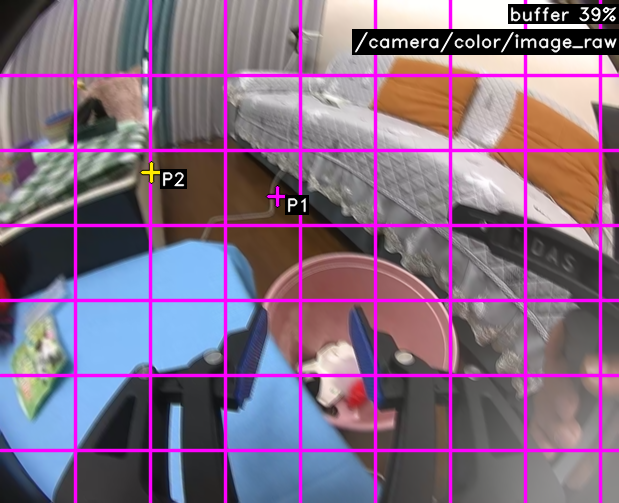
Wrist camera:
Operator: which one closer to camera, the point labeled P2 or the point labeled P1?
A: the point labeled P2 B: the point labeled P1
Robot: A
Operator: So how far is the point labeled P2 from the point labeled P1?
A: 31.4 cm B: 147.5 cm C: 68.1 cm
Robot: C
